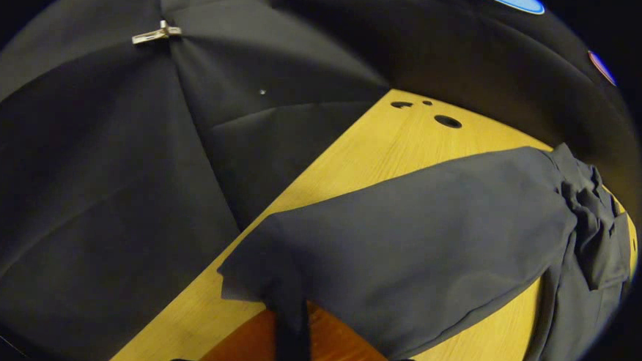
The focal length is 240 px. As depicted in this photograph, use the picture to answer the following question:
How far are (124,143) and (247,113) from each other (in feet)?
0.88

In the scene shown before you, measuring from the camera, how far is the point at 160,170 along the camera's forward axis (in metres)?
0.40

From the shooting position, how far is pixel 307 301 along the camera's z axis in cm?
12.9

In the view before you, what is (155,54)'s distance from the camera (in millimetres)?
302

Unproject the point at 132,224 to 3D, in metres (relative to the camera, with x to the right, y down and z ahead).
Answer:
(-0.387, 0.092, 0.361)

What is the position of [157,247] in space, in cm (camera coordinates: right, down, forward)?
(-37.2, 16.4, 41.9)

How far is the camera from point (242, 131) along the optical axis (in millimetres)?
497

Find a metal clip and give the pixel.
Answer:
[156,33]

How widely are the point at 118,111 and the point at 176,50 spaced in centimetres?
17.8

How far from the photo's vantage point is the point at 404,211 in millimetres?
199

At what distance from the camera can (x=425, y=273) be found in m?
0.15

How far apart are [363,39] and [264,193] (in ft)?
1.61

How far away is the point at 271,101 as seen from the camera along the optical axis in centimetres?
48.9

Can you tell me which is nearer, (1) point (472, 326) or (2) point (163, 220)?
(1) point (472, 326)

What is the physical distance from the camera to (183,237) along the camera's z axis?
477 mm

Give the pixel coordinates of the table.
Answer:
(369,149)

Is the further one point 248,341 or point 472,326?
point 472,326

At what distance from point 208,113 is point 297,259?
0.42 meters

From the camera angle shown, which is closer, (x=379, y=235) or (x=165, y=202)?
(x=379, y=235)
